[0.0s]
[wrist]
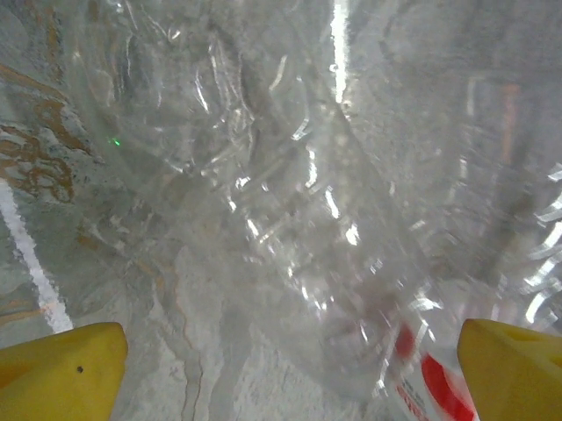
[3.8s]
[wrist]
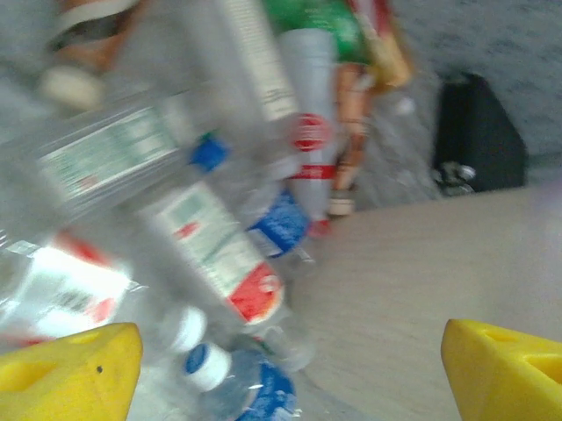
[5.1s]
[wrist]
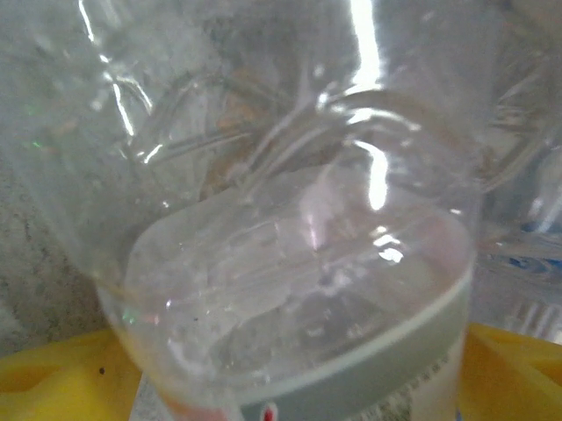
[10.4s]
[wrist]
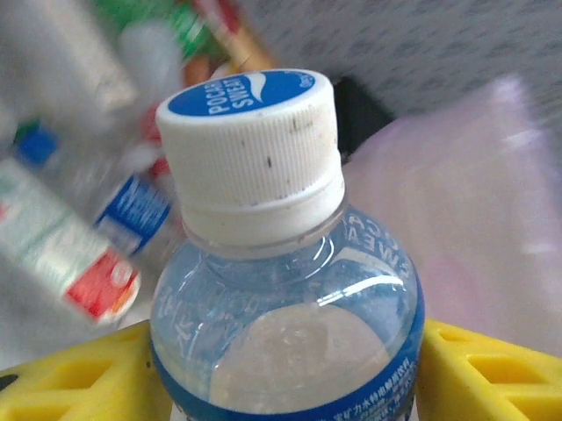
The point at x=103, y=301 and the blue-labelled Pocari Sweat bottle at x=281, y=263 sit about 21.4 centimeters from each other.
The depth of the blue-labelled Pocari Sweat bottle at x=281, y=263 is 6.2 centimeters.
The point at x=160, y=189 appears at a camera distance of 35.0 centimeters.
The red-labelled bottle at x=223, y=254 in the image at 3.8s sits 25.0 centimeters from the camera.
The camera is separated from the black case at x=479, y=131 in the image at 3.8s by 57.7 centimeters.
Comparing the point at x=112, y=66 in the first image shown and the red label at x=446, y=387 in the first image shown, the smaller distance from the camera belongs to the point at x=112, y=66 in the first image shown.
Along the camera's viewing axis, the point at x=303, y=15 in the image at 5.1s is 8.8 centimeters out.
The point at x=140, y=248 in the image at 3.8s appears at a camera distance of 27.0 centimeters.
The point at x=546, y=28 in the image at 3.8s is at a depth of 52.3 centimeters.
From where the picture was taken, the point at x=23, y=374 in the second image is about 7.1 centimeters away.
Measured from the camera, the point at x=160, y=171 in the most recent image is 33.9 centimeters away.
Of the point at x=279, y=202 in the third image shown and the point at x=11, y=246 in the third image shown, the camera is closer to the point at x=11, y=246 in the third image shown.
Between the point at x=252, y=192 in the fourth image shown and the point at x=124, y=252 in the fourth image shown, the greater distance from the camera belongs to the point at x=124, y=252 in the fourth image shown.
